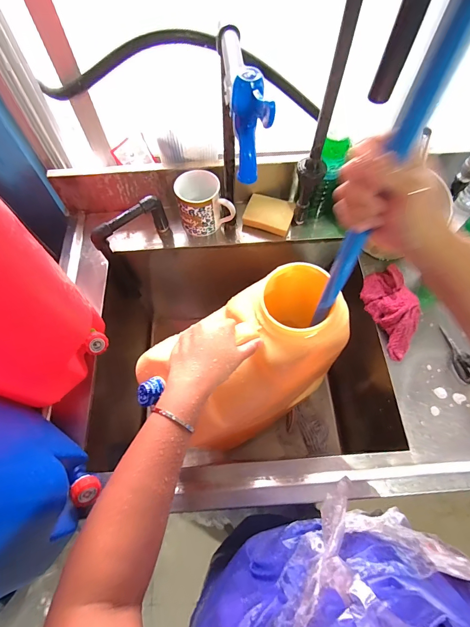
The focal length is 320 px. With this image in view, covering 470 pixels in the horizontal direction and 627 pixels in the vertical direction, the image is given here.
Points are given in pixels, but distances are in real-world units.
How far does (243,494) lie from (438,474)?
11.68 inches

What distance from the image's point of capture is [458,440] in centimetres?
51.2

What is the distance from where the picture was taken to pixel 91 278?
667mm

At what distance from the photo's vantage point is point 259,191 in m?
0.710

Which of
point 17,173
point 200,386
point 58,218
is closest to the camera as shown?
point 200,386

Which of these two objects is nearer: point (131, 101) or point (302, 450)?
point (131, 101)

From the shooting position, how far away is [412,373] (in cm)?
55.9

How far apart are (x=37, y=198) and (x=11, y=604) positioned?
30.53 inches

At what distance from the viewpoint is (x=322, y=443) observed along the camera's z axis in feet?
2.683

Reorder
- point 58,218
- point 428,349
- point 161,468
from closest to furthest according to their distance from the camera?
point 161,468 < point 428,349 < point 58,218

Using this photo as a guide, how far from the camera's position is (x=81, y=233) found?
697mm

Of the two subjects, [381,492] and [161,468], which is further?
[381,492]

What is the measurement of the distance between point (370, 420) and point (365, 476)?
0.805 feet

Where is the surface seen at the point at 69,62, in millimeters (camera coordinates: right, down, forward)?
(-304, -460, 586)

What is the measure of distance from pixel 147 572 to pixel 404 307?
51.7 centimetres

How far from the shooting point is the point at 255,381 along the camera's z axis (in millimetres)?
470

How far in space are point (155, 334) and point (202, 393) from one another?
0.632m

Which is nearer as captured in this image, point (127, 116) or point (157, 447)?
point (157, 447)

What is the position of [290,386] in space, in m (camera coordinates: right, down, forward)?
(0.086, 0.114, 0.502)

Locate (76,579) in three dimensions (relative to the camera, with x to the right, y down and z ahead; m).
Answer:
(-0.131, 0.220, 0.265)

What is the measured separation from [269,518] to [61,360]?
1.464ft

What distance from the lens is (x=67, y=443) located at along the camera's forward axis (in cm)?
45.6

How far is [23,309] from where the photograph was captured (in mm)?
359
